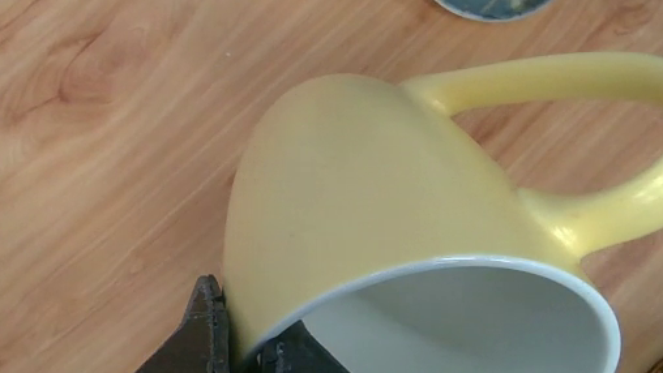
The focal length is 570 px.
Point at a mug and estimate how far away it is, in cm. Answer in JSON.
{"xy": [394, 248], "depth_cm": 9.7}
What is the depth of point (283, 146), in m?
0.140
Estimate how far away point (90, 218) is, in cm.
32.1
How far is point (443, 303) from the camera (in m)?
0.153
